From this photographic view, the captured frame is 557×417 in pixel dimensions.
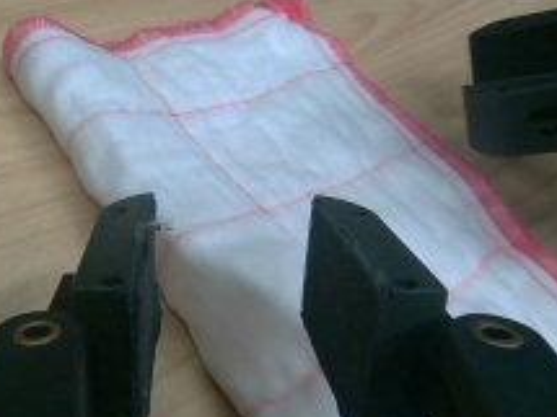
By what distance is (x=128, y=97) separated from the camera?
0.171 m

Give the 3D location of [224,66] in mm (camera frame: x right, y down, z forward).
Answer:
(-21, -53, 211)

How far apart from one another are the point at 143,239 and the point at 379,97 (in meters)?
0.171

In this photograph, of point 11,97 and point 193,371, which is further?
point 11,97

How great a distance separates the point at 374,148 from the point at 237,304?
0.099m

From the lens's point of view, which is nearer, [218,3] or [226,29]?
[226,29]

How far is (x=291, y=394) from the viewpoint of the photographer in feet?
0.424

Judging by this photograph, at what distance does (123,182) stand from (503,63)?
0.146 metres

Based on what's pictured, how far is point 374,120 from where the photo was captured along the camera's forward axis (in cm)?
22.5

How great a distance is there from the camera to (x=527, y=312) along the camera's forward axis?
0.622 ft

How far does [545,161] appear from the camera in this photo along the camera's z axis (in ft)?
0.850

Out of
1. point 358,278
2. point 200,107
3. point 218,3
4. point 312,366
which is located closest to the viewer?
point 358,278

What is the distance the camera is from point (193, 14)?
0.777 feet

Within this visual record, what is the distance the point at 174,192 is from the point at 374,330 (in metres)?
0.089

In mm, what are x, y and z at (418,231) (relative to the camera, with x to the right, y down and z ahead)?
(45, 8, 197)

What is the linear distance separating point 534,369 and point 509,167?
19.3 cm

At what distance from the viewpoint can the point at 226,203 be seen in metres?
0.160

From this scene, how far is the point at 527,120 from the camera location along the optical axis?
186mm

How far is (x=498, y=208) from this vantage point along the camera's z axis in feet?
0.726

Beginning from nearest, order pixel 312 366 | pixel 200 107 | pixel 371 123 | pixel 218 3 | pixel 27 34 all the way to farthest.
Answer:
pixel 312 366, pixel 27 34, pixel 200 107, pixel 371 123, pixel 218 3

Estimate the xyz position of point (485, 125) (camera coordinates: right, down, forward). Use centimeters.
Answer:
(6.3, -2.6, 19.0)

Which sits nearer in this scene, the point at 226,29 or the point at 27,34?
the point at 27,34
